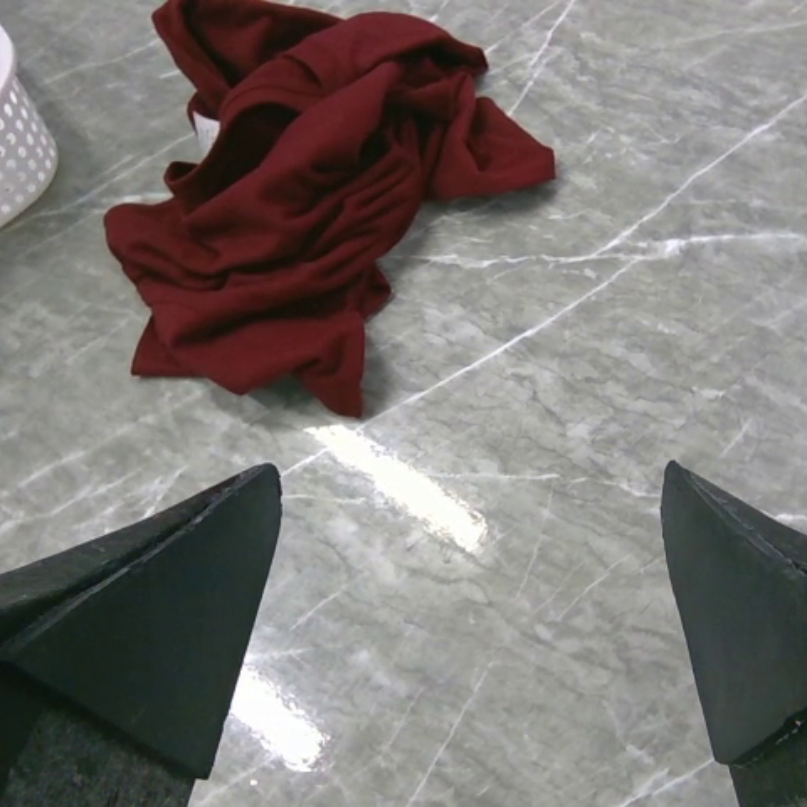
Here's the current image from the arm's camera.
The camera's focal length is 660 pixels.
What's the sideways correction so the jaws line up with the red cloth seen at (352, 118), in centimeters? Don't use digits.
Answer: left: eight centimetres
Forward gap along the tool axis between gripper tips and the red cloth, in centimeters? Don't use digits.
Answer: twenty-eight centimetres
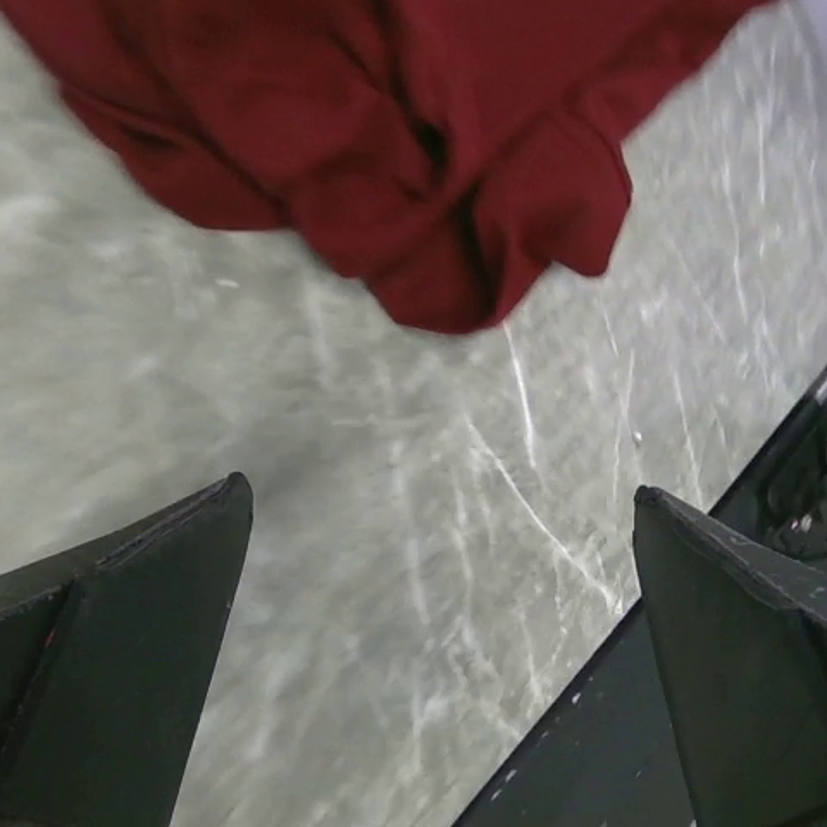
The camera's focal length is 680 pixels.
What's the sideways correction so the jaws line up with the red cloth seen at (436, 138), in centimeters? Don't use digits.
Answer: left: one centimetre
Forward gap along the tool axis between gripper tips and the red cloth, in centimeters? Don't use digits.
Answer: nineteen centimetres
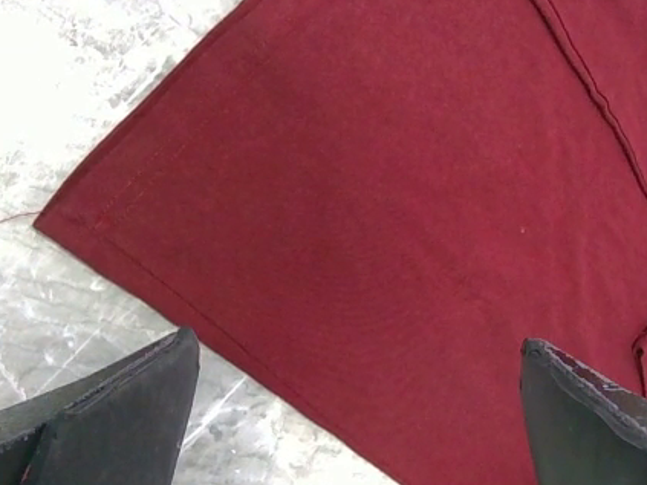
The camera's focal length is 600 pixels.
What's the sideways correction so the jaws line up with the red cloth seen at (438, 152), in centimeters? Don't use digits.
Answer: right: four centimetres
Forward gap along the tool axis between gripper tips and the red cloth, in centimeters? Don't use digits.
Answer: nineteen centimetres
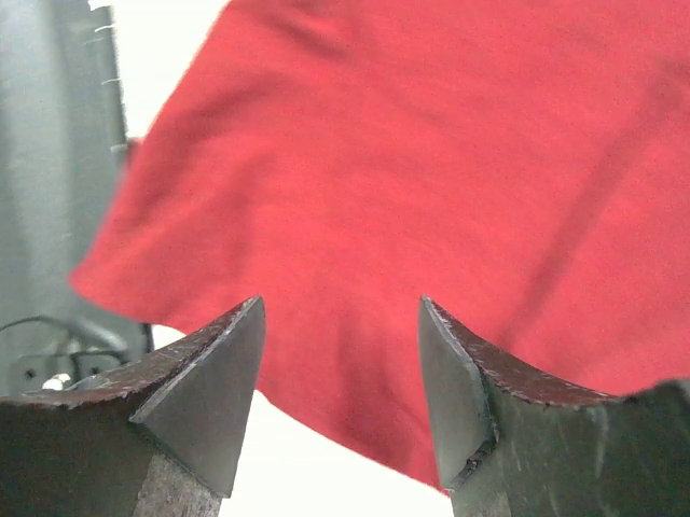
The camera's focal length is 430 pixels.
Forward gap along the tool axis between gripper tips and the red cloth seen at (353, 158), in centimeters? Don't use digits.
Answer: eleven centimetres
